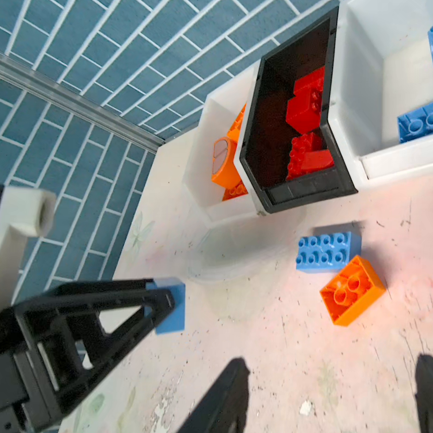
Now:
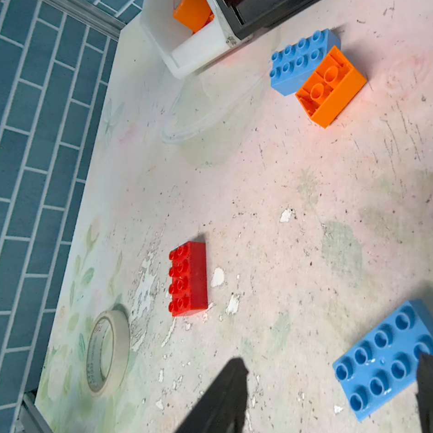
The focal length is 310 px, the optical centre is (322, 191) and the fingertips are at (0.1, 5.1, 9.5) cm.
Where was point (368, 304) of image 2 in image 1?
out of view
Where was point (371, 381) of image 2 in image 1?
out of view
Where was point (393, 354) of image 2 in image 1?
out of view
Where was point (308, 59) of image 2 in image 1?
[333, 258]
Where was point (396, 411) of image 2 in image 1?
out of view
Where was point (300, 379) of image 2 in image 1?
out of view
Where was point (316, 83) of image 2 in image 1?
[339, 285]
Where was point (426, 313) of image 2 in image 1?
out of view
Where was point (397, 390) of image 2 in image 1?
out of view
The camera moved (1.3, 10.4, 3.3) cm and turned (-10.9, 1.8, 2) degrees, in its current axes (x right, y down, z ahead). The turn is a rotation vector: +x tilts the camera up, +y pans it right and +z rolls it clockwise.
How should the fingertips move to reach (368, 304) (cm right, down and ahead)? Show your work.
Match in image 1: out of view, so can't triangulate
Depth: about 20.5 cm
Right of the camera: about 3.0 cm
Down from the camera: about 6.9 cm
Offset = (right, down, depth) - fingertips = (3.0, 6.9, 20.5) - (0.1, 5.1, 9.5) = (2.9, 1.8, 11.0) cm
Would closing now pinch that exact spot? no
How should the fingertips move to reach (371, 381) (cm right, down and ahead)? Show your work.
Match in image 1: out of view, so can't triangulate
Depth: about 17.0 cm
Right of the camera: about 2.7 cm
Down from the camera: about 9.7 cm
Offset = (right, down, depth) - fingertips = (2.7, 9.7, 17.0) - (0.1, 5.1, 9.5) = (2.6, 4.6, 7.5) cm
Would closing now pinch that exact spot? no
